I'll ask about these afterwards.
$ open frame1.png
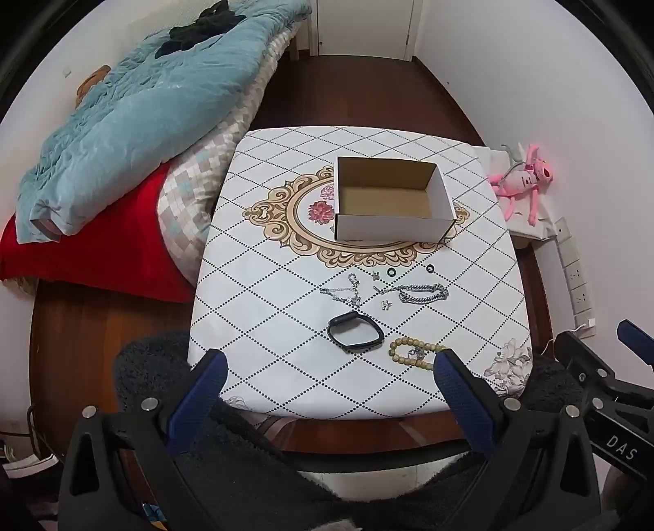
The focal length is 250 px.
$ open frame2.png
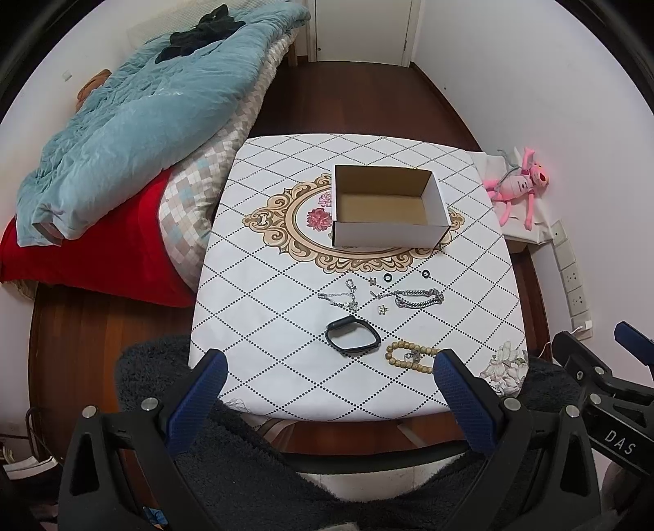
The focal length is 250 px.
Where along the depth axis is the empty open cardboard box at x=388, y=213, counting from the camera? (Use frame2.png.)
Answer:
41.8 centimeters or so.
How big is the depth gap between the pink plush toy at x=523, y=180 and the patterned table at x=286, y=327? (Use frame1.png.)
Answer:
The pink plush toy at x=523, y=180 sits 32.7 centimeters further back.
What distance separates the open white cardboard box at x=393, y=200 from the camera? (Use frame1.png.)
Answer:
It's 40.9 centimeters away.
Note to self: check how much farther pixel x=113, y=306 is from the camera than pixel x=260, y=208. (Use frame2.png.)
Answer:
By about 36.8 centimeters.
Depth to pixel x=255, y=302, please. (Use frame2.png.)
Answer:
Estimated at 36.1 centimeters.
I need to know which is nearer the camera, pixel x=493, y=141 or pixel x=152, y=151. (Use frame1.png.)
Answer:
pixel x=152, y=151
